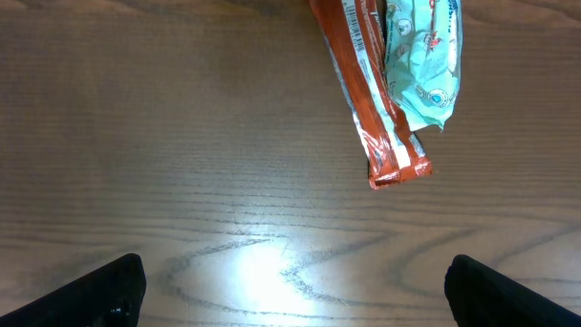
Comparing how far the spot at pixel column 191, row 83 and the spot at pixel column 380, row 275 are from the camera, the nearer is the spot at pixel column 191, row 83.
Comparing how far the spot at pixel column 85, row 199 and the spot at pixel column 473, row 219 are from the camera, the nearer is the spot at pixel column 85, row 199.
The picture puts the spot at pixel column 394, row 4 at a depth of 0.213m.
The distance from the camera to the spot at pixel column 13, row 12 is 0.215m.
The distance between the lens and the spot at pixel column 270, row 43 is 0.237m.
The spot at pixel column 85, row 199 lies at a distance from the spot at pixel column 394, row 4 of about 0.275m.
